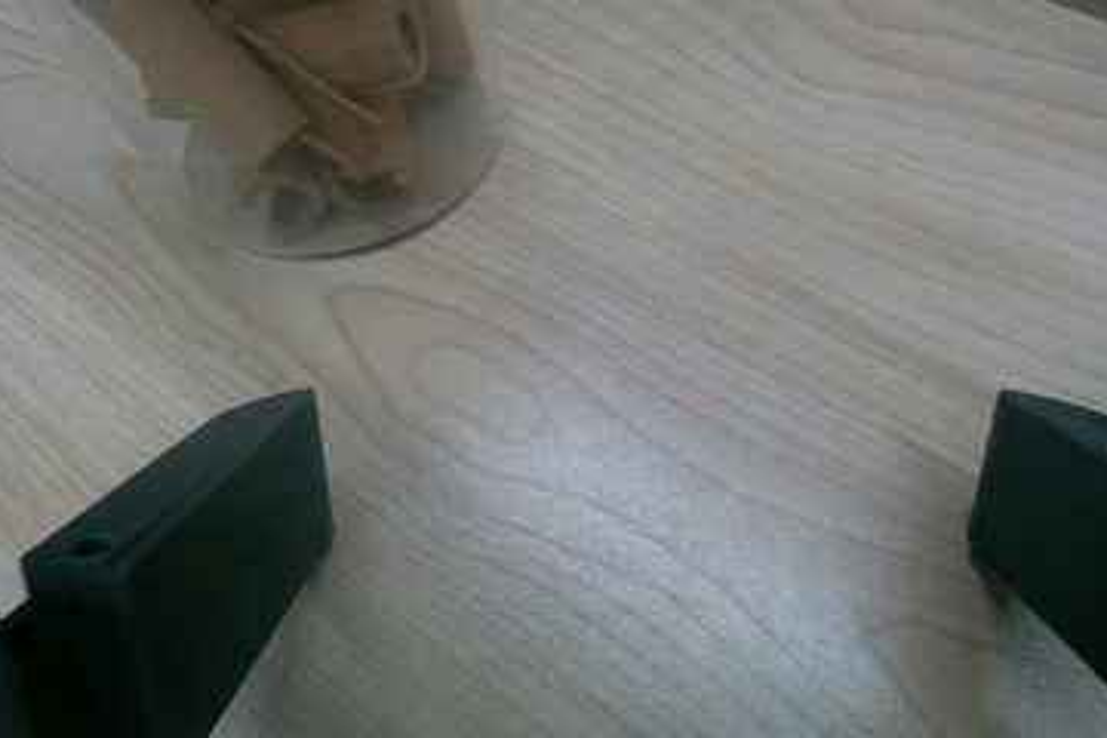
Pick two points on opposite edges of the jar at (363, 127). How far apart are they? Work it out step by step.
Real size ≈ 6.0 cm
Edge pixels: (121, 127), (499, 127)
Apparent size = 499 − 121 = 378 px
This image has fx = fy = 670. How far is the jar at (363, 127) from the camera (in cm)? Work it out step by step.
Distance from the camera = focal length × real size ÷ apparent size = 670 × 6.0 ÷ 378 = 10.6 cm
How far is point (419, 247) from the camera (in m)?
0.12
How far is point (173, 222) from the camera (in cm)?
12.3
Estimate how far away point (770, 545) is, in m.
0.10
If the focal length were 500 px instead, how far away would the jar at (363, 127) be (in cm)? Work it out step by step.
Distance from the camera = focal length × real size ÷ apparent size = 500 × 6.0 ÷ 378 = 7.9 cm
